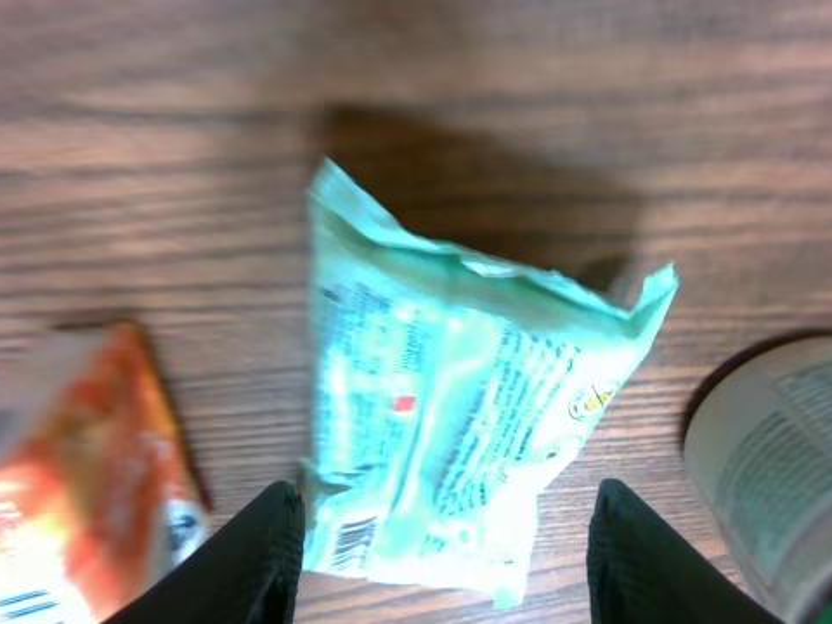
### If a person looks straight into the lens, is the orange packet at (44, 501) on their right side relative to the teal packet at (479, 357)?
yes

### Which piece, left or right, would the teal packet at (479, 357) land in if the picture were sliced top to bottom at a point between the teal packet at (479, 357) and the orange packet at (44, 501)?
right

